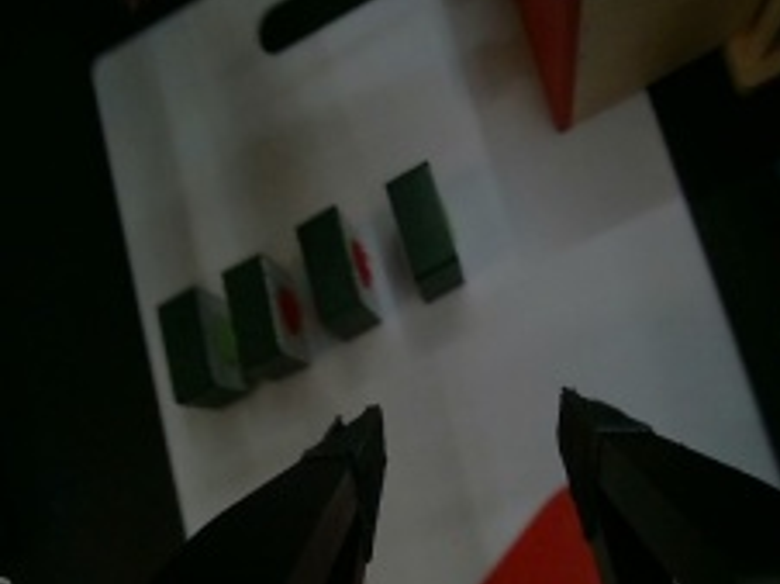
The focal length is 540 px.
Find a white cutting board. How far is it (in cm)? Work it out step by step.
Pixel: (585, 267)
Endpoints: (174, 462), (672, 172)
Size in the image = √((672 - 174)² + (462 - 172)²) = 576 px
Actual size ≈ 27.2 cm
Distance = focal length · actual size / size in the image = 540 · 27.2 / 576 = 25.5 cm
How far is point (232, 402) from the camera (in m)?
0.273
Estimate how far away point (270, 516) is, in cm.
9.1
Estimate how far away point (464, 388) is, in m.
0.261
